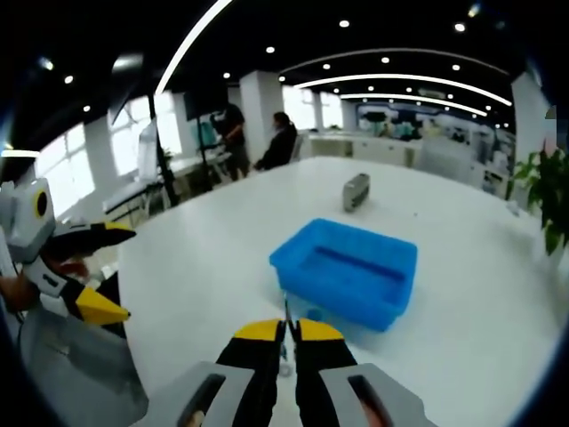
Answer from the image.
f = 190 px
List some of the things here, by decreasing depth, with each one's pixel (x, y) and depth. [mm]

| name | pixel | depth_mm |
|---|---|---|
| computer monitor | [375, 116] | 3948 |
| computer monitor | [404, 116] | 3542 |
| computer monitor | [209, 95] | 1291 |
| gray box | [356, 191] | 410 |
| blue plastic bin | [363, 277] | 253 |

